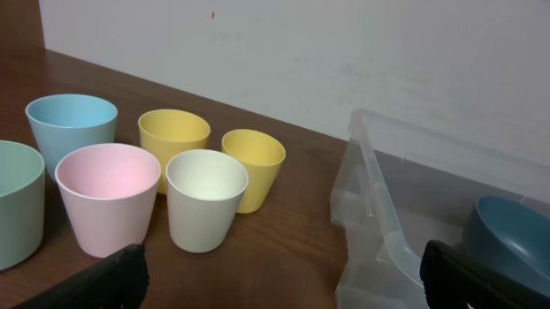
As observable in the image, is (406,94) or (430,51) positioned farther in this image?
(406,94)

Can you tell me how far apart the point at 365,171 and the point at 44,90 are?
21.19 inches

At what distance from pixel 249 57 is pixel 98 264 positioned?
55.5 cm

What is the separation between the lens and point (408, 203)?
440 mm

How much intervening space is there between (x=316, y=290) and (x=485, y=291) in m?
0.248

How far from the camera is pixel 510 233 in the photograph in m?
0.369

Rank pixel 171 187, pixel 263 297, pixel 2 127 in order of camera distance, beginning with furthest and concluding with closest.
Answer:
pixel 2 127, pixel 263 297, pixel 171 187

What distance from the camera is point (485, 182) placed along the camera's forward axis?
1.330 feet

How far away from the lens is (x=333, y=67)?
56.5 cm

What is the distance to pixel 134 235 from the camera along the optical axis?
25.3 cm

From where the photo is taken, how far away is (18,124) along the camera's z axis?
0.394m

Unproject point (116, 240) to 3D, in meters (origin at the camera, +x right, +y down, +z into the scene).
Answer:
(-0.135, 0.074, 0.245)

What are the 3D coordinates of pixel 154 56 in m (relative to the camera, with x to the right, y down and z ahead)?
(-0.258, -0.209, 0.616)

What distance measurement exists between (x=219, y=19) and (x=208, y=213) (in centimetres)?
44.3

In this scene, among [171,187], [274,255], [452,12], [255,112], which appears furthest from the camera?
[255,112]

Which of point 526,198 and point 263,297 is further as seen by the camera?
point 526,198

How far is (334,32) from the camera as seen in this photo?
1.752 feet

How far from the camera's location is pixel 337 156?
562 mm

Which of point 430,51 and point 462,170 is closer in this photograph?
point 462,170

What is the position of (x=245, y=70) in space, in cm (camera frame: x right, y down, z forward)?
(-6.1, -17.5, 59.7)

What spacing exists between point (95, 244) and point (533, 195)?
1.799 ft

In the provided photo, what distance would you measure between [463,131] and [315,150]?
12.29 inches

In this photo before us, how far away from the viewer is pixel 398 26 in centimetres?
51.1
